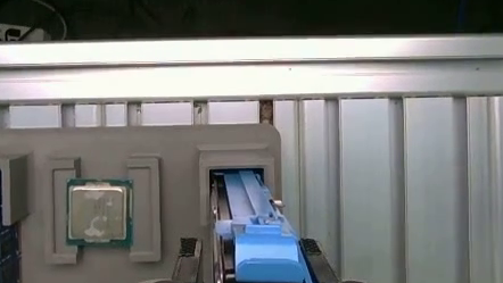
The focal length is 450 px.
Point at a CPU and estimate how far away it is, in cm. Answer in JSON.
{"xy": [99, 211], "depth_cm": 25.0}
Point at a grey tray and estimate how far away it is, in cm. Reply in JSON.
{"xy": [172, 147], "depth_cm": 26.4}
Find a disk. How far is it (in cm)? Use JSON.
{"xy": [249, 202], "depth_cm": 17.8}
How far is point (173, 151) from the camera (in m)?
0.264
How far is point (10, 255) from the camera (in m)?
0.250
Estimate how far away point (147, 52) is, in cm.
27.2
